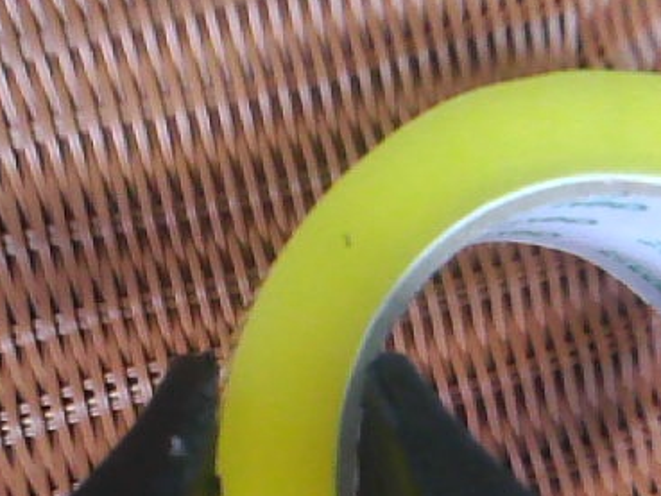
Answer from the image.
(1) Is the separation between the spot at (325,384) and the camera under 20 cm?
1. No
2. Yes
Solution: 2
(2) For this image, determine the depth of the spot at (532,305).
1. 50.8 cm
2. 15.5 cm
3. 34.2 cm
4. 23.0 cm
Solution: 4
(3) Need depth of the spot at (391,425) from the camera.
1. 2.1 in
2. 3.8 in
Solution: 2
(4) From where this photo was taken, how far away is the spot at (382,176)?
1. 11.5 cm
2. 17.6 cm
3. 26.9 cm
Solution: 1
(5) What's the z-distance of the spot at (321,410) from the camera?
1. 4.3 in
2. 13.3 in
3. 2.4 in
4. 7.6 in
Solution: 1
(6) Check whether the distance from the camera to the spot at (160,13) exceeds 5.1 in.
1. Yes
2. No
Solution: 1
